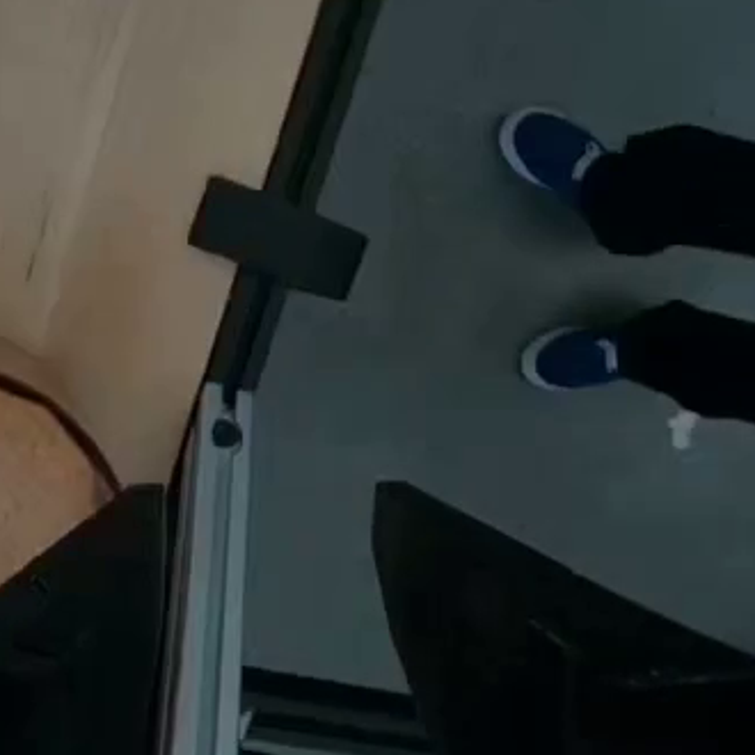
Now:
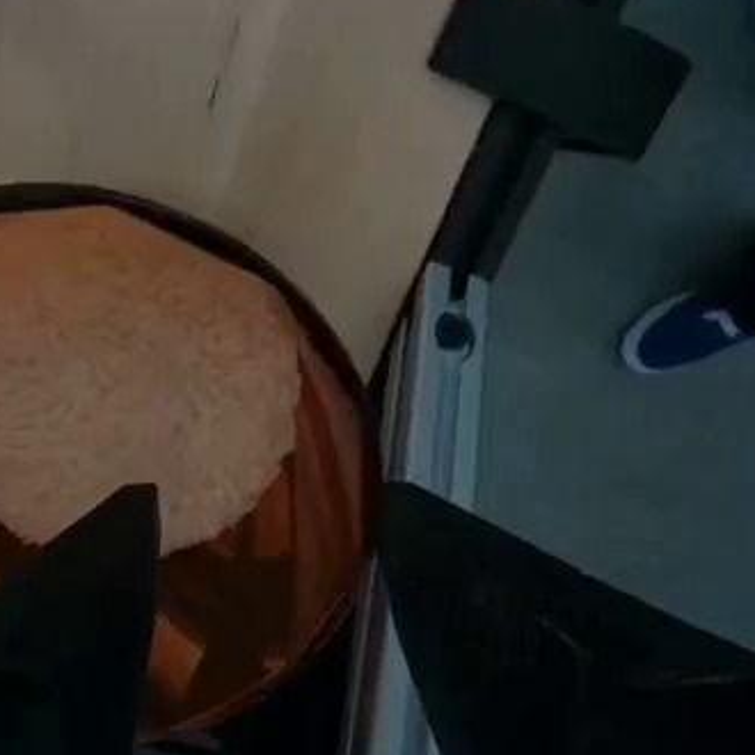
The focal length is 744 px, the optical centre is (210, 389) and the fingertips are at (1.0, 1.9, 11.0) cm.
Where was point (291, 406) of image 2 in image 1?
[88, 496]
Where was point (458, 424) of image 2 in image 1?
[232, 504]
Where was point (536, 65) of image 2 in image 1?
[262, 242]
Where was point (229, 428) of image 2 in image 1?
[43, 513]
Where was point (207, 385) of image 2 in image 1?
[21, 480]
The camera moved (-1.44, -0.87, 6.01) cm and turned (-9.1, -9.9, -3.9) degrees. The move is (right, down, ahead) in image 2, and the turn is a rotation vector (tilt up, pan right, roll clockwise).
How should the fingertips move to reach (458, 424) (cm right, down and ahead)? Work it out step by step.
Match in image 1: (232, 504)
Lens distortion: small
With the camera's turn undone = (232, 504) rotated by (9.1, 9.9, 3.9) degrees = (358, 391)
Disparity in x = 358 - 458 = -100 px
Pixels from centre = 358 - 210 = 148 px
Depth = (focal length · move right - pixels from centre · move ahead) / disparity = (744 · (-1.44) - 148 · 6.01) / (-100) = (-1071.36 - 889.48) / (-100) = -1960.84 / (-100) = 19.6 cm
Right of the camera = (x - centre x) · depth / focal length = (458 - 210) · 19.6 / 744 = 6.5 cm
Down from the camera = (y - centre y) · depth / focal length = (424 - 389) · 19.6 / 744 = 0.9 cm
Offset = (right, down, depth) - fingertips = (6.5, 0.9, 19.6) - (1.0, 1.9, 11.0) = (5.5, -1.0, 8.6) cm
Between the fingers? no
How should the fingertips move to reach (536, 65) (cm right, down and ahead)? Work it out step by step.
Match in image 1: (262, 242)
Lens distortion: small
With the camera's turn undone = (262, 242) rotated by (9.1, 9.9, 3.9) degrees = (415, 116)
Disparity in x = 415 - 536 = -121 px
Pixels from centre = 415 - 210 = 205 px
Depth = (focal length · move right - pixels from centre · move ahead) / disparity = (744 · (-1.44) - 205 · 6.01) / (-121) = (-1071.36 - 1232.05) / (-121) = -2303.41 / (-121) = 19.0 cm
Right of the camera = (x - centre x) · depth / focal length = (536 - 210) · 19.0 / 744 = 8.3 cm
Down from the camera = (y - centre y) · depth / focal length = (65 - 389) · 19.0 / 744 = -8.3 cm
Offset = (right, down, depth) - fingertips = (8.3, -8.3, 19.0) - (1.0, 1.9, 11.0) = (7.3, -10.2, 8.0) cm
Between the fingers? no
